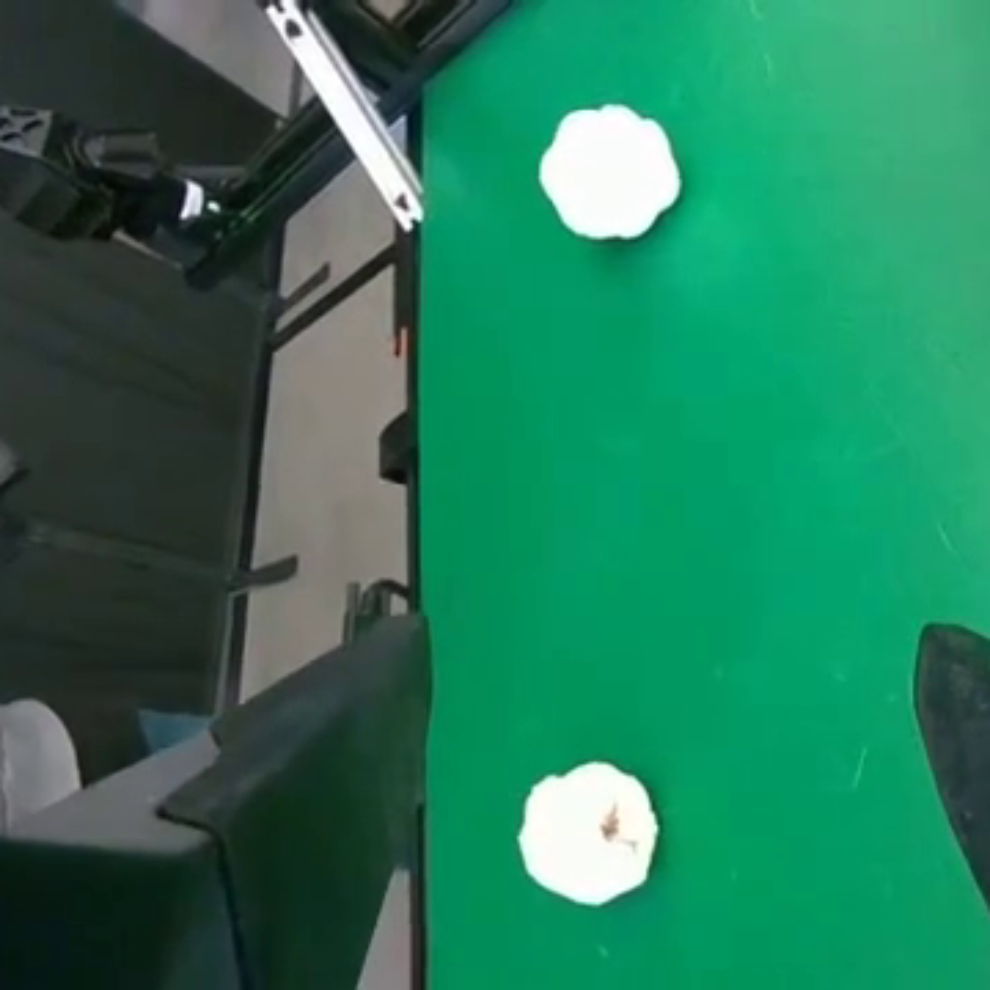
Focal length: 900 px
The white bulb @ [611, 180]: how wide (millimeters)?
I'd estimate 57mm.
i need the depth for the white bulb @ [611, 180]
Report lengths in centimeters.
It's roughly 38.9cm from the lens.
